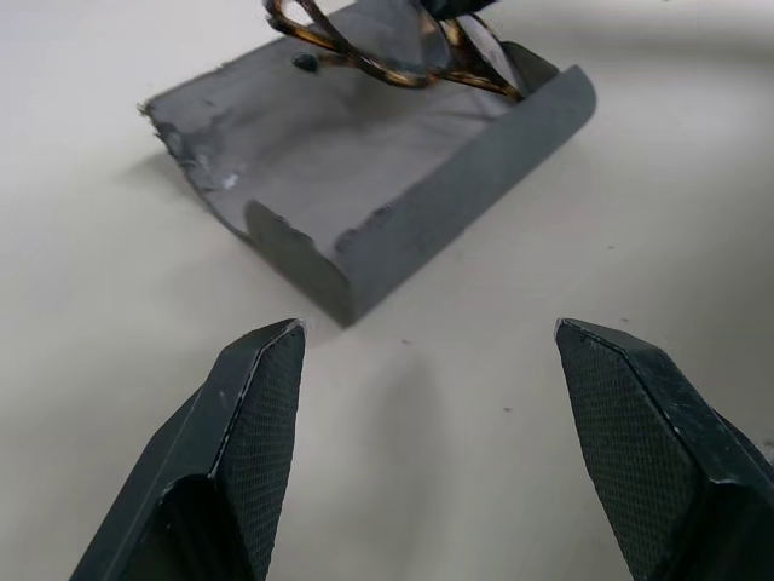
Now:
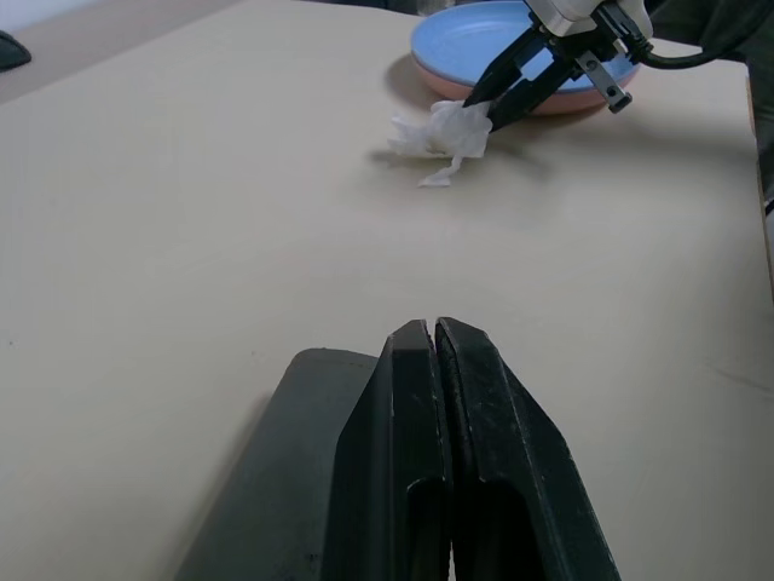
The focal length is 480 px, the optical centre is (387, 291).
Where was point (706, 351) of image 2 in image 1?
out of view
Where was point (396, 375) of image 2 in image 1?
on the gripper
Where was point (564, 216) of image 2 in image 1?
[740, 39]
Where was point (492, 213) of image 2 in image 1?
[666, 25]
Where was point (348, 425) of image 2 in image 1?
on the gripper
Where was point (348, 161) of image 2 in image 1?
out of view
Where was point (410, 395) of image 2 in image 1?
on the gripper
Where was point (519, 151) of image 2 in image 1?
out of view
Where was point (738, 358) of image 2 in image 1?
out of view
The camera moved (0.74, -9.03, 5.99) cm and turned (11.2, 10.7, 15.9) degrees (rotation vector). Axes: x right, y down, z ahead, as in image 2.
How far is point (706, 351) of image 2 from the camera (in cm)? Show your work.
In image 1: out of view, so can't triangulate
Depth ≈ 21.5 cm
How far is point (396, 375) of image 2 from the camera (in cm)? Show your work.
In image 1: it moves with the camera, so can't triangulate
Depth ≈ 7.2 cm
